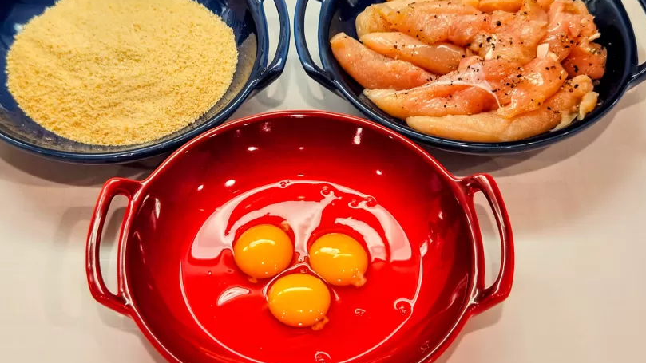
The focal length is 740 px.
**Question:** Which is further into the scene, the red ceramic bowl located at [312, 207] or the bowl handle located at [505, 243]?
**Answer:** The red ceramic bowl lies farther out.

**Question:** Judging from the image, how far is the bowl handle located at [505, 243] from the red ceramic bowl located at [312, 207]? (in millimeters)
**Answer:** I'd say 127 millimeters.

